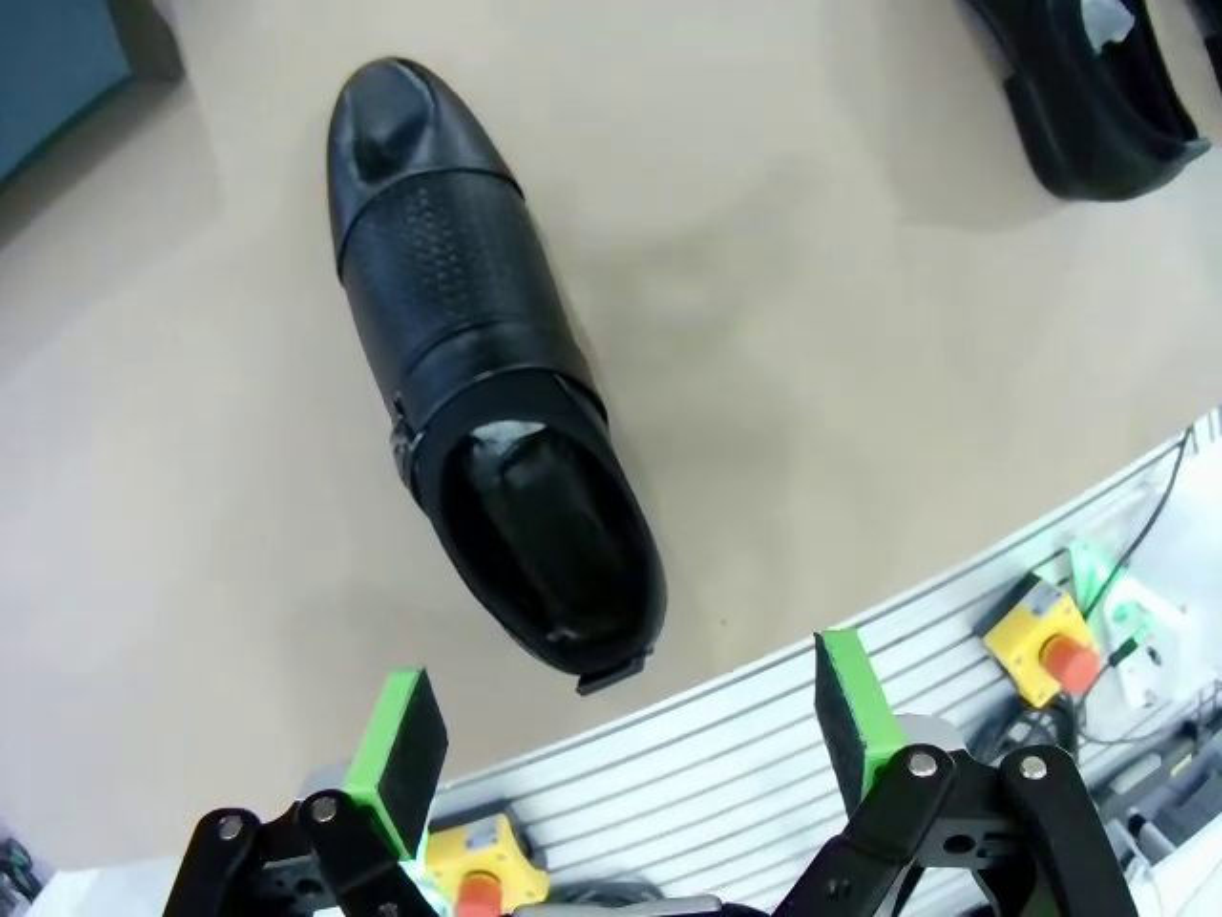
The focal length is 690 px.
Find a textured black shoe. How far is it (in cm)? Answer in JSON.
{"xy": [499, 415], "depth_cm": 22.1}
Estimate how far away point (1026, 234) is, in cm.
31.2
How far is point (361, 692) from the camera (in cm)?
33.9
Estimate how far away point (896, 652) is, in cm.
51.0
